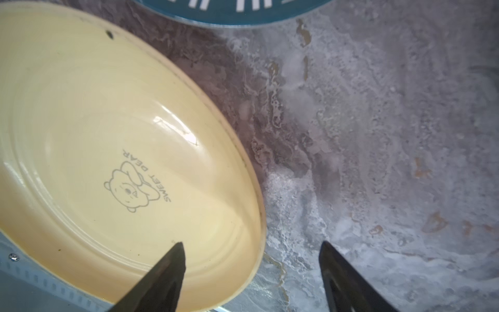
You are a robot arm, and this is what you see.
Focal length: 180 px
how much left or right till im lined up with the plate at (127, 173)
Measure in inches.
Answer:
Left by 3.4 in.
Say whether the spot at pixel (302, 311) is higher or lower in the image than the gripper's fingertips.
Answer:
Lower.
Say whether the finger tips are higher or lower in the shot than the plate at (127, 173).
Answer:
Lower.
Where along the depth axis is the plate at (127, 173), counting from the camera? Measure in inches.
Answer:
About 4.9 in.
